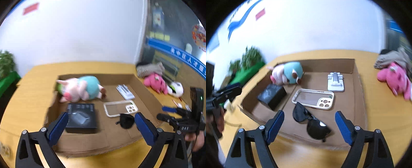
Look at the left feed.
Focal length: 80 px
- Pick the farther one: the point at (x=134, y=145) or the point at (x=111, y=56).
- The point at (x=111, y=56).
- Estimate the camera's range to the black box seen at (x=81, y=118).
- 22.6 centimetres.
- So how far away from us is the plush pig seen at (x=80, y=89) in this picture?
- 30.0 centimetres.
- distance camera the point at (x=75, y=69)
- 65.7 centimetres.
